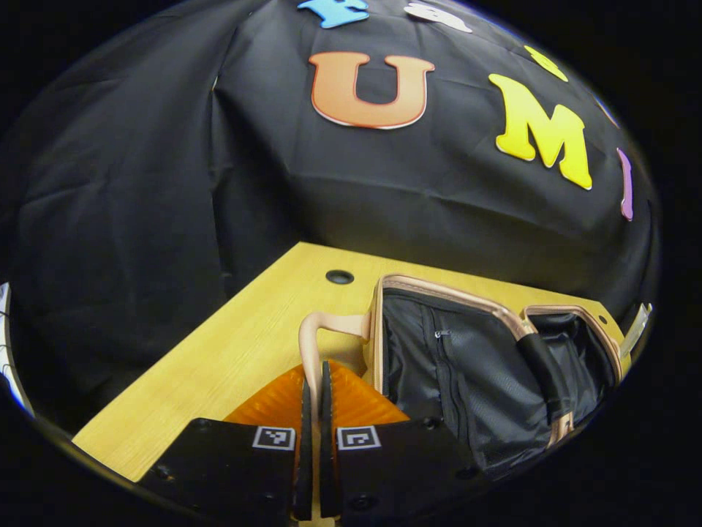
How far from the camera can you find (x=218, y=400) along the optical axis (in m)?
0.14

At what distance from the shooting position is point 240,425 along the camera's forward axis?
0.201 feet

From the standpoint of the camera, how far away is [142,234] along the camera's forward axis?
0.43 m

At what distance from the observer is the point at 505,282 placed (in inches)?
19.80

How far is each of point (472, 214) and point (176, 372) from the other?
0.57 meters

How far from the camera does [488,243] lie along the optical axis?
46.7 cm

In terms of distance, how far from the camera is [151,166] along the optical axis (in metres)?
0.38

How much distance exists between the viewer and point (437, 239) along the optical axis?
0.49 m

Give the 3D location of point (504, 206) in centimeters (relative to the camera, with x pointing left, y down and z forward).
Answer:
(-34.0, -14.0, 42.1)

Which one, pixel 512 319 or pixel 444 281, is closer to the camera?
pixel 512 319

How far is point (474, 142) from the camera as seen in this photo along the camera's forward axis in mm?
379

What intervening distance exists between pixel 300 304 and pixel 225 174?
1.470 ft

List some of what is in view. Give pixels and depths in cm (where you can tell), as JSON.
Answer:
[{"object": "pink suitcase", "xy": [440, 366]}, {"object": "pale tube", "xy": [637, 329]}, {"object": "yellow table", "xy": [235, 344], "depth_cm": 21.4}]

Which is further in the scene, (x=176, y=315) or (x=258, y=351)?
(x=176, y=315)

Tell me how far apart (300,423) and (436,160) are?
0.51m

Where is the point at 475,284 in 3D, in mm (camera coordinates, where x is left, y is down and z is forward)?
(-285, 51, 477)

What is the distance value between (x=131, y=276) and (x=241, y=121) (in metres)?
0.57

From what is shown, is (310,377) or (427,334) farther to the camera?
(427,334)
